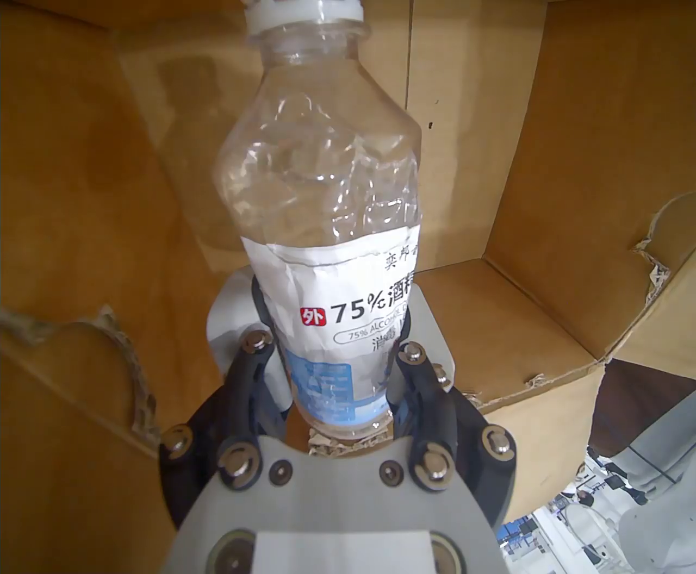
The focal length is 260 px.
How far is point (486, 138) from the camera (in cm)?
22.3
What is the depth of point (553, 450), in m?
0.178
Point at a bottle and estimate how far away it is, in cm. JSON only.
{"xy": [331, 217], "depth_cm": 6.6}
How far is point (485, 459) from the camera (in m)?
0.063
